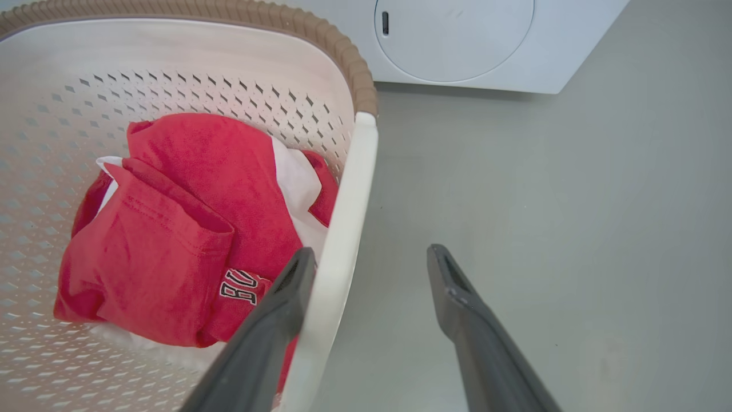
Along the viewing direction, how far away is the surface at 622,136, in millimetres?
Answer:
approx. 246 mm
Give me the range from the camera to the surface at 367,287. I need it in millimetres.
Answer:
approx. 239 mm
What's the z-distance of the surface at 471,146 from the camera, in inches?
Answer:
approx. 10.2 in
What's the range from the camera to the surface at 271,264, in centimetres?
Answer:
approx. 19.4 cm
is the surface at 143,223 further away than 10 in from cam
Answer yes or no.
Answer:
no
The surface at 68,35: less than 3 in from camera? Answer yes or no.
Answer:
no
